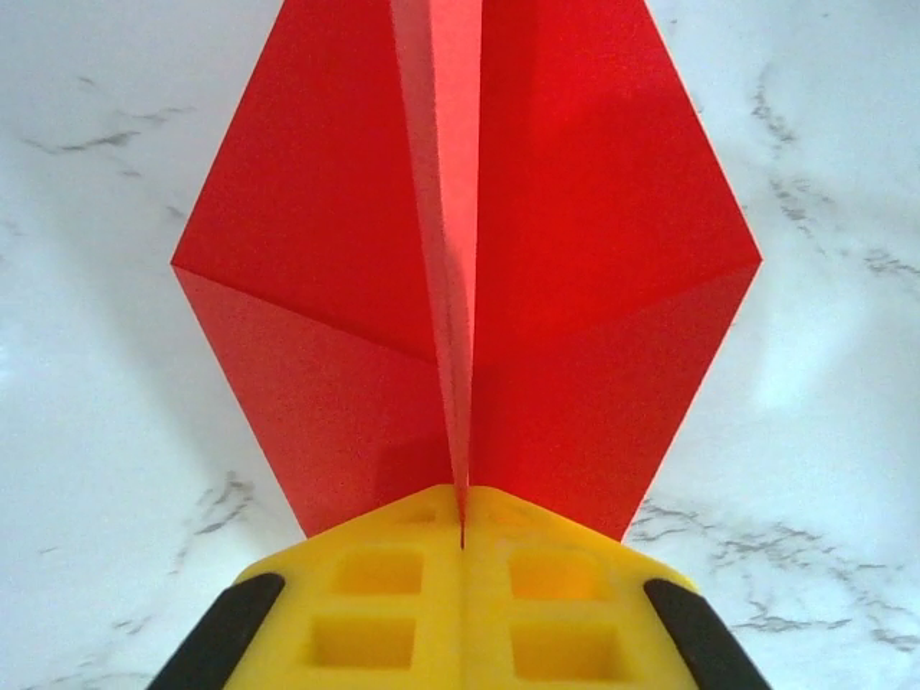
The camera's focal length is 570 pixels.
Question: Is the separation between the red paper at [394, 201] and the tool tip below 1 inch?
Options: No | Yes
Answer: No

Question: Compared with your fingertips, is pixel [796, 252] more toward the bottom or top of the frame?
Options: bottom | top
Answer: top

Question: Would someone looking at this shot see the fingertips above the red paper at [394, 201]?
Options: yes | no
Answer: no

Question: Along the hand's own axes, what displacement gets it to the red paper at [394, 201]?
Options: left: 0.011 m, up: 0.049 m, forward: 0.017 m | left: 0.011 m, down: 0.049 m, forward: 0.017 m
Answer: left: 0.011 m, up: 0.049 m, forward: 0.017 m

